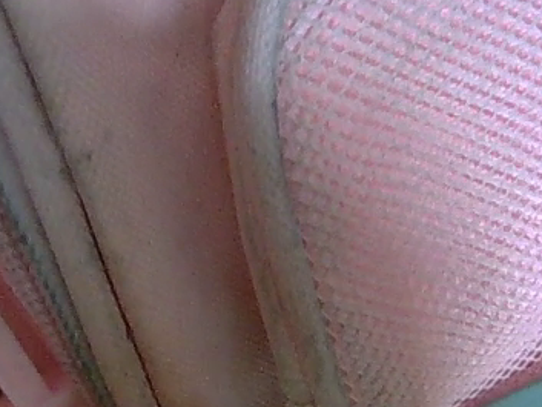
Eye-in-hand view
1. Estimate depth: the spot at pixel <161, 226>. [cm] Answer in JSON.
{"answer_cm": 8.0}
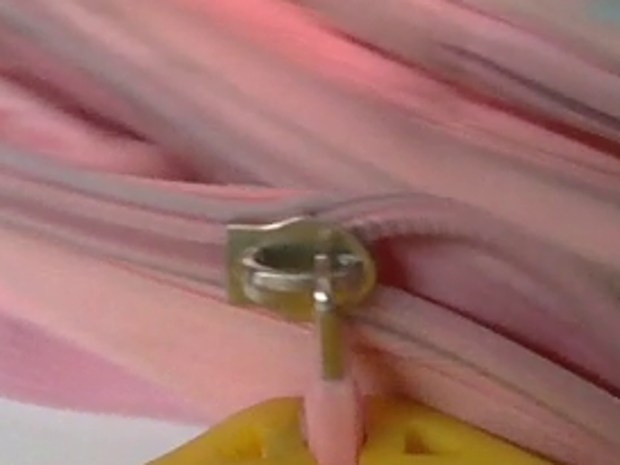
2. Estimate depth: the spot at pixel <332, 100>. [cm] Answer in JSON.
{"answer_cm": 10.2}
